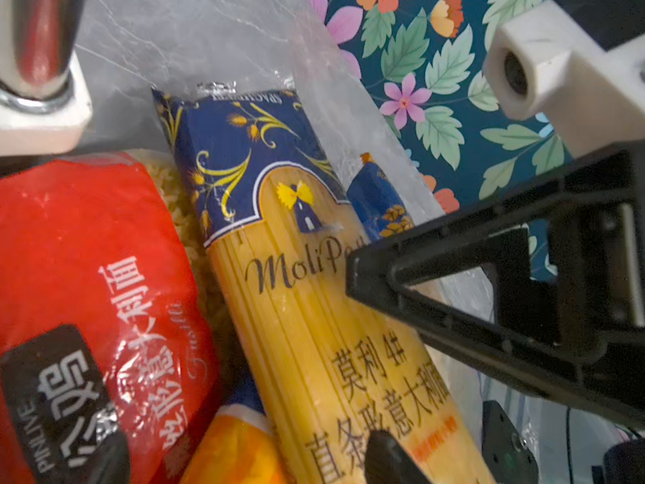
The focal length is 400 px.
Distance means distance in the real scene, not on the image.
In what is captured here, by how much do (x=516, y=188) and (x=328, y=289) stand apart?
2.61 inches

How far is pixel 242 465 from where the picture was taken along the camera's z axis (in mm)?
124

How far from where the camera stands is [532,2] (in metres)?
0.429

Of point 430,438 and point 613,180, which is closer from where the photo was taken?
point 613,180

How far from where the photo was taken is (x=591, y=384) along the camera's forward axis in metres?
0.125

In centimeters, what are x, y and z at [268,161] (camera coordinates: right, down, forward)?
(-2.4, -3.1, 15.9)

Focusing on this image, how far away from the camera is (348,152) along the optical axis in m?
0.379

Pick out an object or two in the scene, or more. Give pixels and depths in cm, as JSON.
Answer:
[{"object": "red macaroni bag", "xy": [52, 262], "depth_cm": 11.4}]

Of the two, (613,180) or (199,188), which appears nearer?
(613,180)

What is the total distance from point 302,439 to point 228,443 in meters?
0.025

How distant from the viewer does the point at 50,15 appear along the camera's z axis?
92mm

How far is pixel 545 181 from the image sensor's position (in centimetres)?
12.6

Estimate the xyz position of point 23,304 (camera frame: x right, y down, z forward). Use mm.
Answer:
(-92, 18, 107)

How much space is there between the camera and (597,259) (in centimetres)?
12.1

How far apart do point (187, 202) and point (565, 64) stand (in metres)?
0.151

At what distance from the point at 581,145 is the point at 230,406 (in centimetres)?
16.0

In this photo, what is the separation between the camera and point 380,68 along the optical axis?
1.694 feet
